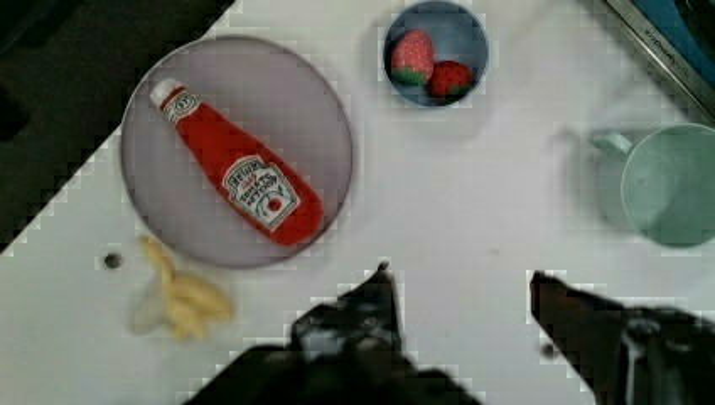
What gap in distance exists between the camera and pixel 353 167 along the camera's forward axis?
576mm

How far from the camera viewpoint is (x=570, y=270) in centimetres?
58.4

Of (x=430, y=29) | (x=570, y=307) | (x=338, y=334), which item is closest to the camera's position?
(x=338, y=334)

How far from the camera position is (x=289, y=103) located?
568 mm

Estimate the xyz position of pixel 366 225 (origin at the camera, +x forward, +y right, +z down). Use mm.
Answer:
(577, 1, 31)

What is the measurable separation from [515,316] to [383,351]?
1.685ft

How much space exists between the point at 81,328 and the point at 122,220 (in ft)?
0.409

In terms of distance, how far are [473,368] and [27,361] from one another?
19.15 inches

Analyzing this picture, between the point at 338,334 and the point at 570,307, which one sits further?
the point at 570,307

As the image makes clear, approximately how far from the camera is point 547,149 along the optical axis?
0.584 m

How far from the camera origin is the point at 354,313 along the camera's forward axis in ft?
0.409

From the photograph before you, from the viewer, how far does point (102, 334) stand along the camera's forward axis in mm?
567

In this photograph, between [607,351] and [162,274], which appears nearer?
[607,351]

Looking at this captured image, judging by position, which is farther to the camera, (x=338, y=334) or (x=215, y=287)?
(x=215, y=287)

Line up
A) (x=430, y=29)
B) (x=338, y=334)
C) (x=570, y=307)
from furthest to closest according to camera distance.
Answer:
(x=430, y=29)
(x=570, y=307)
(x=338, y=334)

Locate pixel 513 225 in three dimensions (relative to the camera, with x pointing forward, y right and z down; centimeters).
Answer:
(58.3, 16.6, 3.2)

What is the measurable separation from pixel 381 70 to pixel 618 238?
325 mm

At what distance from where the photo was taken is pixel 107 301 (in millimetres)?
568

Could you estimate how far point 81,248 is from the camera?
567 millimetres

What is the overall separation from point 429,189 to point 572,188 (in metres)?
0.161

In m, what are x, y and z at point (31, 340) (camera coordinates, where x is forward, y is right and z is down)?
(0.565, -0.363, 0.155)

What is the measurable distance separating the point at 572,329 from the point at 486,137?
1.468ft

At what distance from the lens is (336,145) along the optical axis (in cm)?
56.9
